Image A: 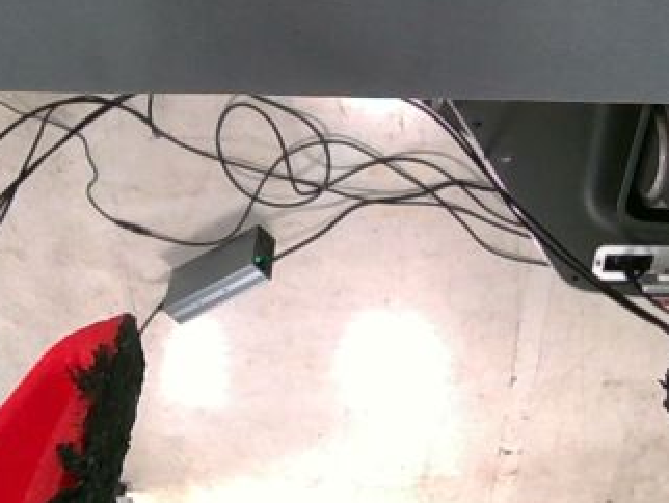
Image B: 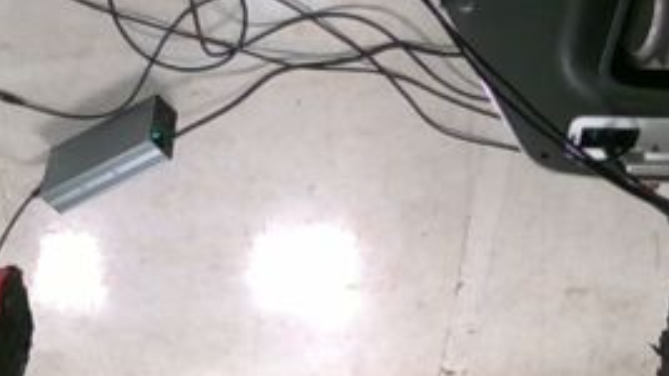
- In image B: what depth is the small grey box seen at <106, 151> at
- Approx. 1.37 m.
